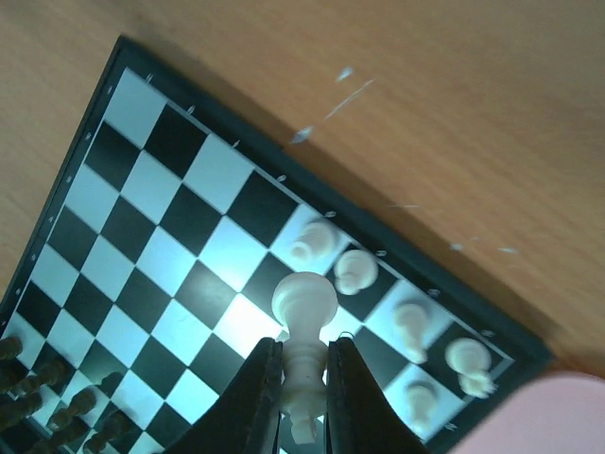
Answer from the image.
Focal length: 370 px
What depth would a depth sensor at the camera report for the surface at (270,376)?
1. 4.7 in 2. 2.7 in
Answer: 2
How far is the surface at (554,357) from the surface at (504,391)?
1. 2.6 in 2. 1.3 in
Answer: 2
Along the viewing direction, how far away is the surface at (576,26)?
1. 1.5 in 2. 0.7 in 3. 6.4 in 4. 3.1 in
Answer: 3
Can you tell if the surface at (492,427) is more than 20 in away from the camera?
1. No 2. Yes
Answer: 1
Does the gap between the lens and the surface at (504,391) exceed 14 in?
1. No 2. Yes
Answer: 1
